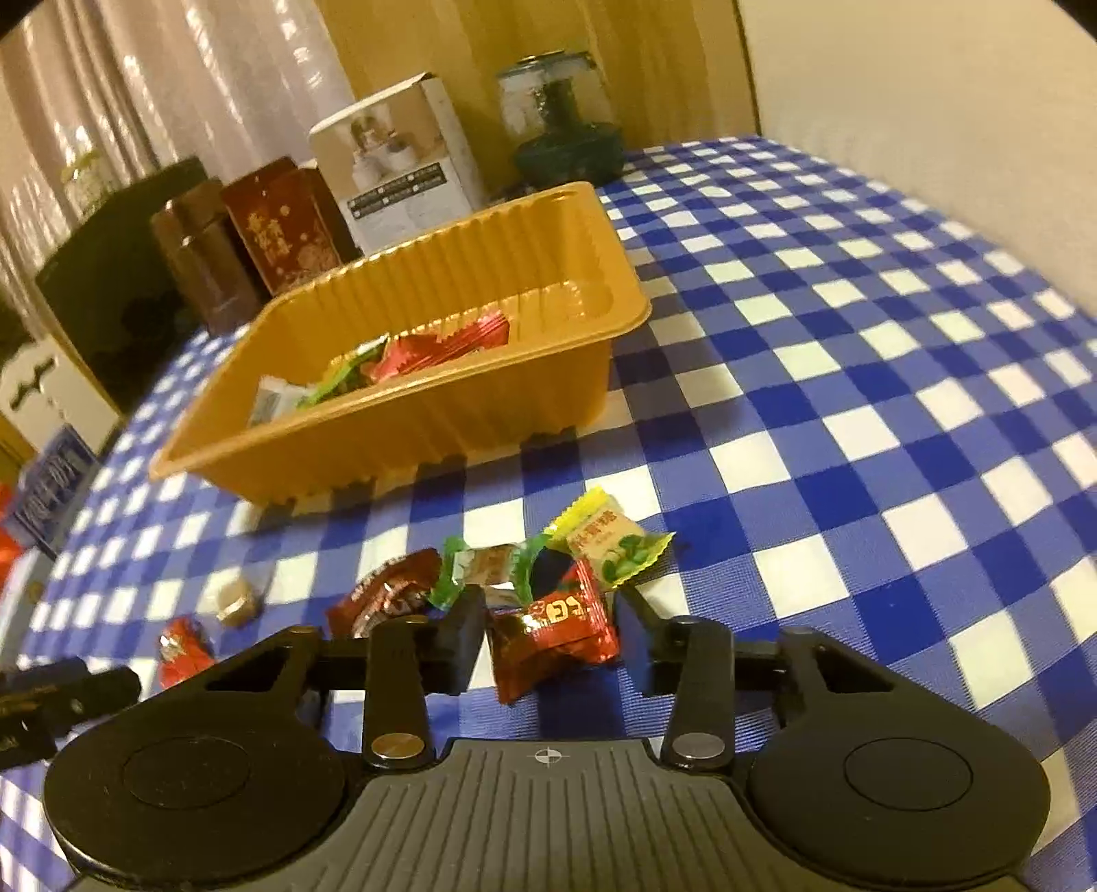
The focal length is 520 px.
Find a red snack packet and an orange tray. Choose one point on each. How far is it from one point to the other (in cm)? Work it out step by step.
Red snack packet: pixel (565, 630), depth: about 13.0 cm
Orange tray: pixel (542, 258), depth: about 34.2 cm
Offset across the image: about 19.4 cm
Depth offset = 34.2 - 13.0 = 21.2 cm
Total distance = sqrt(offset across the image^2 + depth offset^2) = sqrt(19.4^2 + 21.2^2) = 28.7 cm
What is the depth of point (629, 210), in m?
0.436
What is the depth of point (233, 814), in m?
0.039
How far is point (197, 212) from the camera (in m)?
0.449
